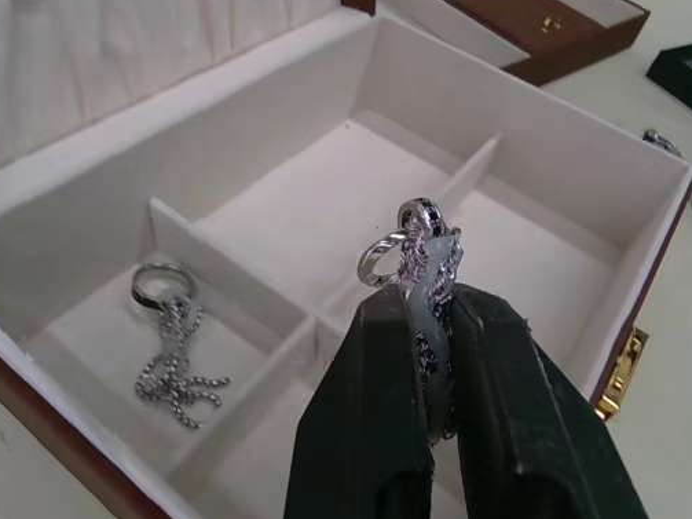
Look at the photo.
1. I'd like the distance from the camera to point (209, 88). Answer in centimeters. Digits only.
21.5
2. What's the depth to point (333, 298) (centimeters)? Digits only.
18.5
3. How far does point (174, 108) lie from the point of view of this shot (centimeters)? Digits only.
20.5
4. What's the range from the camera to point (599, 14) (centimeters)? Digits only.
39.4
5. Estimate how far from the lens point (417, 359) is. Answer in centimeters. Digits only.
7.1
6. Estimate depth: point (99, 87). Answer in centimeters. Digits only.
19.0
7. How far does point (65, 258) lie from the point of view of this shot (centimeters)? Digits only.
18.4
